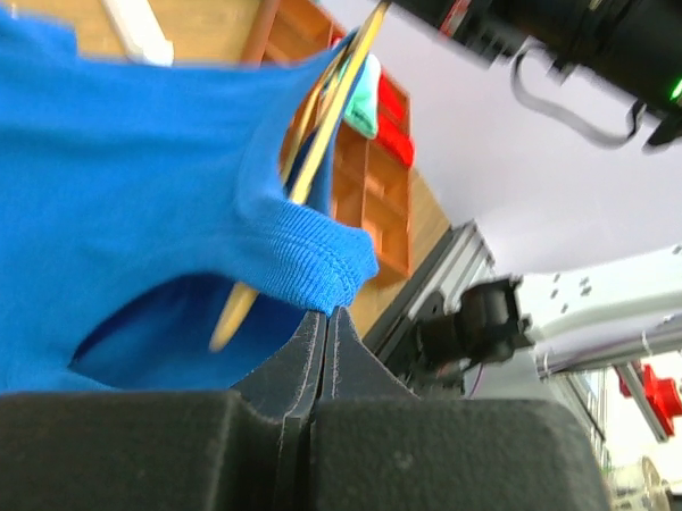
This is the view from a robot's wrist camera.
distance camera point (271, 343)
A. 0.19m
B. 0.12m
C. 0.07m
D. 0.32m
A. 0.19m
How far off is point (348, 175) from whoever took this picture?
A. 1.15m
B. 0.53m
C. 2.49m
B. 0.53m
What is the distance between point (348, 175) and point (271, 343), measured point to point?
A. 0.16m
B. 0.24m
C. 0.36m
C. 0.36m
